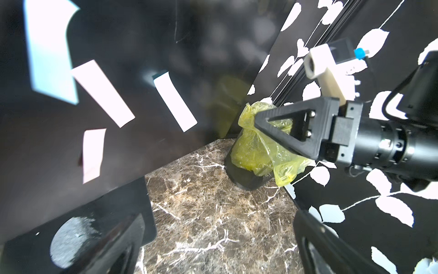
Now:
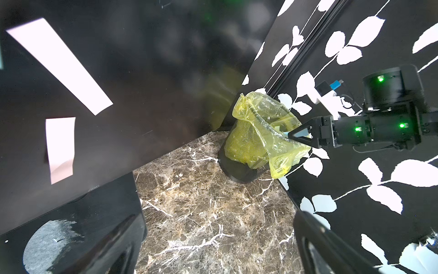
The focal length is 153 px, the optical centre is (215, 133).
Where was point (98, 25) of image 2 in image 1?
[129, 60]
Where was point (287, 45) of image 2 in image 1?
[292, 57]
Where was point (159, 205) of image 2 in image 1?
[168, 208]
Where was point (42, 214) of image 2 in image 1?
[69, 210]
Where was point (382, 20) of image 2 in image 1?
[387, 33]
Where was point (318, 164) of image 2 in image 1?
[325, 174]
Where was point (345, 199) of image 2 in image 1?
[354, 209]
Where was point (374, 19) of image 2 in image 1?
[379, 32]
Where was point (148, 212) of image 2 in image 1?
[158, 214]
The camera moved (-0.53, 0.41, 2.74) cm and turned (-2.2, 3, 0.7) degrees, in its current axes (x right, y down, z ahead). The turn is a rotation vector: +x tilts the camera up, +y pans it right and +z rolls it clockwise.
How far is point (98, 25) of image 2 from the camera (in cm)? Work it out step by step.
Match in image 1: (129, 60)
Lens distortion: small, but non-square pixels can throw off triangulation
Depth by eye ≈ 11.5 cm
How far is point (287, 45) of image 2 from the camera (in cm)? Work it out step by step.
Match in image 1: (292, 57)
Lens distortion: small, but non-square pixels can throw off triangulation
Depth by eye ≈ 62.5 cm
